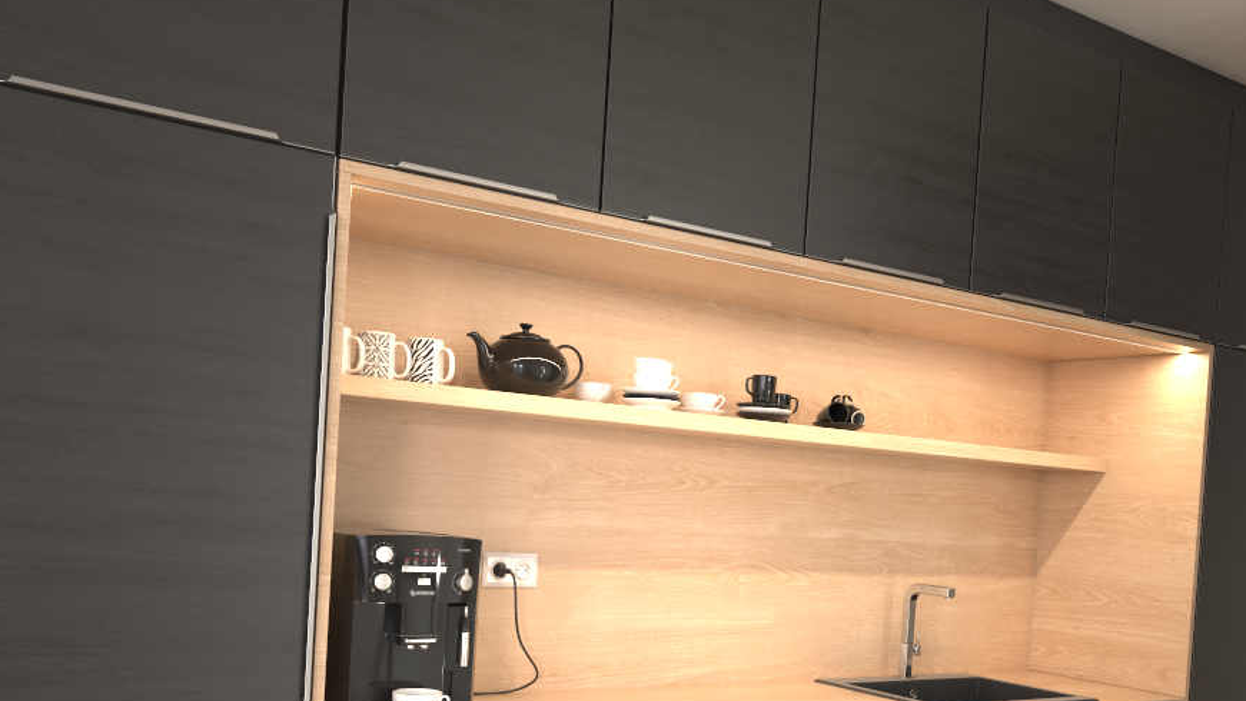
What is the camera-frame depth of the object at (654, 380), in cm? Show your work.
Opposite edges: (633, 380), (678, 382)
Physical size across the view ≈ 11.1 cm
Apparent size = √((678 - 633)² + (382 - 380)²) = 45 px
Focal length ≈ 1270 px
Depth = focal length × physical size / apparent size = 1270 × 11.1 / 45 = 313.3 cm
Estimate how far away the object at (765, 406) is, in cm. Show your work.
Opposite edges: (736, 407), (792, 409)
Physical size across the view ≈ 14.5 cm
Apparent size = √((792 - 736)² + (409 - 407)²) = 56 px
Depth = focal length × physical size / apparent size = 1270 × 14.5 / 56 = 328.8 cm
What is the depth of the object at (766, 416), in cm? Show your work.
Opposite edges: (737, 412), (790, 417)
Physical size across the view ≈ 13.9 cm
Apparent size = √((790 - 737)² + (417 - 412)²) = 53 px
Depth = focal length × physical size / apparent size = 1270 × 13.9 / 53 = 333.1 cm
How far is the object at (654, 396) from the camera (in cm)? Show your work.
Opposite edges: (621, 397), (680, 397)
Physical size across the view ≈ 14.4 cm
Apparent size = 680 - 621 = 59 px
Depth = focal length × physical size / apparent size = 1270 × 14.4 / 59 = 310.0 cm
